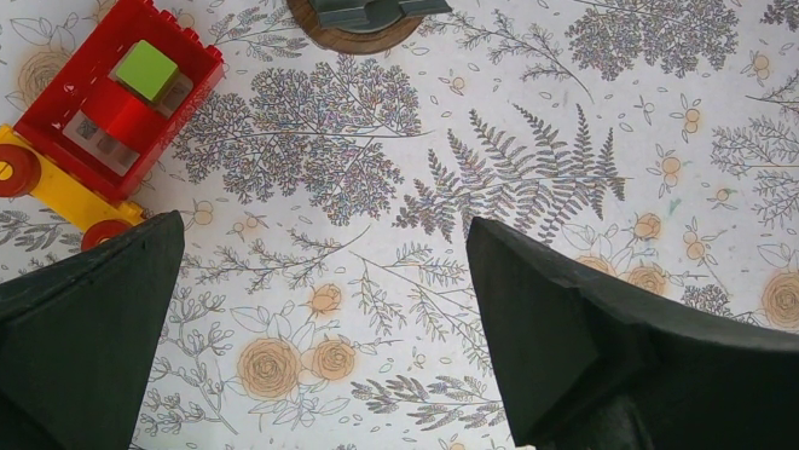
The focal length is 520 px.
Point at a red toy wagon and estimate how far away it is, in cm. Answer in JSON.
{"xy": [76, 154], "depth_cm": 29.1}
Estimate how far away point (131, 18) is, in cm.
29.5
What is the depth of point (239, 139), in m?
0.323
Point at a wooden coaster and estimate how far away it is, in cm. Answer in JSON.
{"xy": [354, 44], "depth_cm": 32.3}
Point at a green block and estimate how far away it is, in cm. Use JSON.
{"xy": [148, 69], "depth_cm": 28.8}
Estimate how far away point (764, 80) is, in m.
0.350
